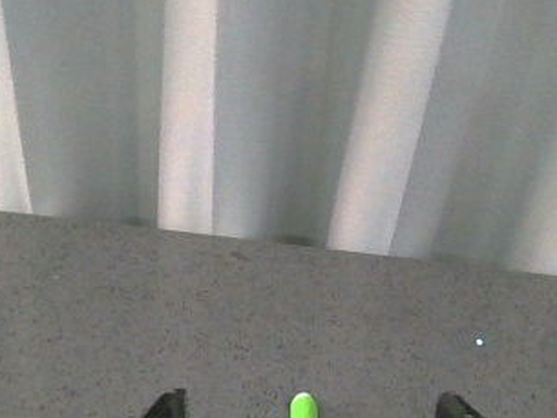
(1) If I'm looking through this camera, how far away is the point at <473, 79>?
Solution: About 55.3 cm
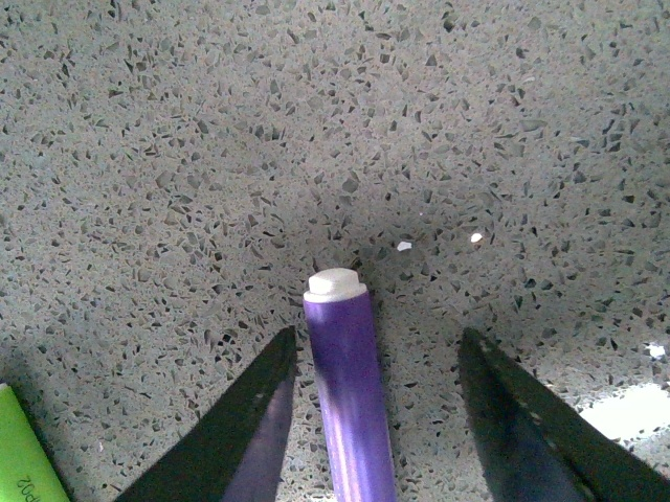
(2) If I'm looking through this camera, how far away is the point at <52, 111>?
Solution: About 10.9 cm
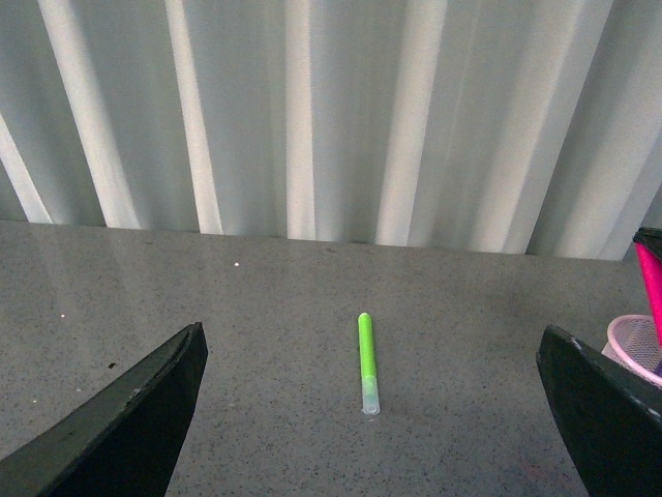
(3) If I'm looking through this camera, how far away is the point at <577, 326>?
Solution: About 52.3 cm
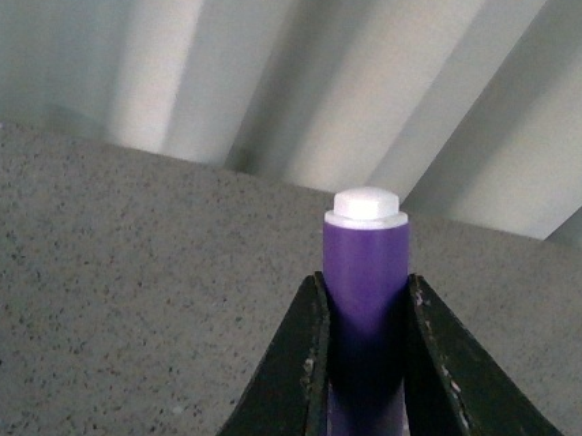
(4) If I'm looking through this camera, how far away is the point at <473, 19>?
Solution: About 31.8 cm
